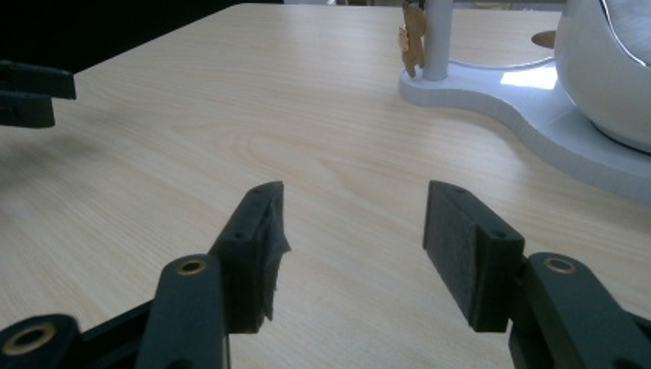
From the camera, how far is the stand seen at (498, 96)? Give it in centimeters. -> 23.8 cm.
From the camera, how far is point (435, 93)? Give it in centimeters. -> 26.2 cm.
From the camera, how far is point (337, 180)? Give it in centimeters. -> 22.0 cm.
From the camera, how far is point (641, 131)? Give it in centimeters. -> 16.2 cm.
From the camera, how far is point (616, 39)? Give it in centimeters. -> 14.9 cm.
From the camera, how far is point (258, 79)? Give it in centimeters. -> 36.0 cm.
